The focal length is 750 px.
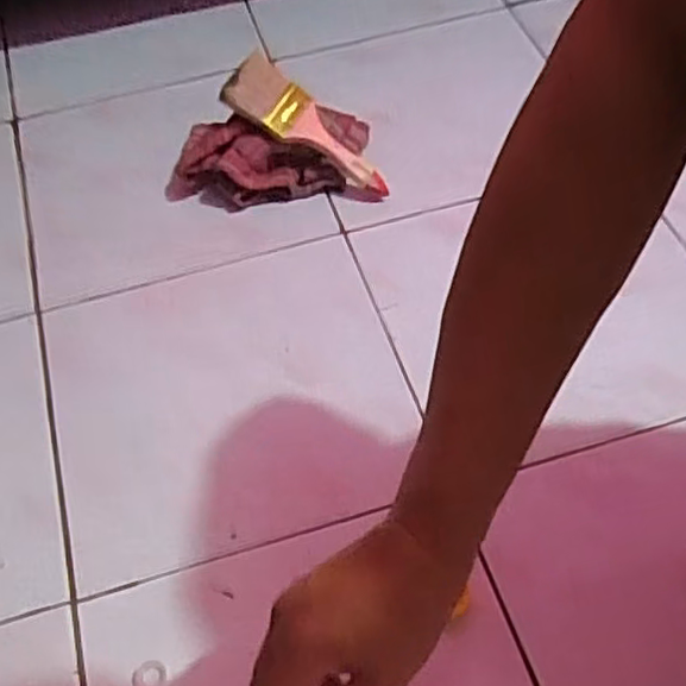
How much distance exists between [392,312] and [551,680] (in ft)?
1.151

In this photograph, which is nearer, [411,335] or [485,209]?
[485,209]

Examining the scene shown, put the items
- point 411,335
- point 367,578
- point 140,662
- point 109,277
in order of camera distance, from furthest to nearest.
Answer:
point 109,277
point 411,335
point 140,662
point 367,578

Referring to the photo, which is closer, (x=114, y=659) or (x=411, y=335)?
(x=114, y=659)

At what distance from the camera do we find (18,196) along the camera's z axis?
2.726 feet

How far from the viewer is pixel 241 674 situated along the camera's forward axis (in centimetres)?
50.1

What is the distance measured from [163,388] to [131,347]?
6.7 centimetres

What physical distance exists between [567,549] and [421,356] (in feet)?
0.694

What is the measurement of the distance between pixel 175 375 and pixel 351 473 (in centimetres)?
18.2

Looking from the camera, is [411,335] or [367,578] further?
[411,335]

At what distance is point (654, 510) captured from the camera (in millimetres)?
567

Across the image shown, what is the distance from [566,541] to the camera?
0.551 m

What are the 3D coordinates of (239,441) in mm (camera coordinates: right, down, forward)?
(-86, 85, 624)

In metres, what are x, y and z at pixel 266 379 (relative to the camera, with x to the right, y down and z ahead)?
(-0.066, 0.035, 0.659)

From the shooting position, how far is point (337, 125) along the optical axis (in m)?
0.807

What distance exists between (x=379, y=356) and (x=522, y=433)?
0.325 metres

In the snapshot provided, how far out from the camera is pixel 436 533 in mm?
355

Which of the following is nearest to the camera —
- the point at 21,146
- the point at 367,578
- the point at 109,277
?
the point at 367,578

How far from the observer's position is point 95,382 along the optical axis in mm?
665

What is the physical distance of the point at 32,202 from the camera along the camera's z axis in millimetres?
826

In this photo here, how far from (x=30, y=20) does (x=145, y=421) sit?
678 mm

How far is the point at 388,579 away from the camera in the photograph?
1.146 ft

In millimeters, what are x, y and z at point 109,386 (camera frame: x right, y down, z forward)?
(-201, 41, 658)
